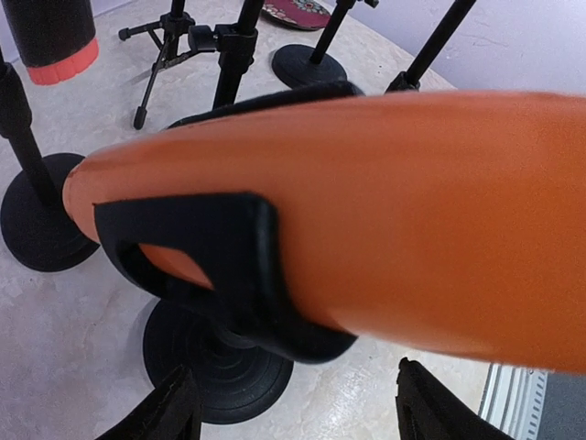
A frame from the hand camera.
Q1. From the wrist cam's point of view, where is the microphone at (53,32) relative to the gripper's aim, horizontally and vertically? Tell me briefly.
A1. I'd say 85 millimeters to the left and 112 millimeters up.

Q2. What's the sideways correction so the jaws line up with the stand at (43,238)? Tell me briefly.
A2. About 196 millimeters to the left, I think.

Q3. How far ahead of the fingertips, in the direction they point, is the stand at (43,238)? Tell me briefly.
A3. I'd say 112 millimeters.

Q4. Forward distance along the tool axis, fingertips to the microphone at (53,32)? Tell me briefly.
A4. About 36 millimeters.

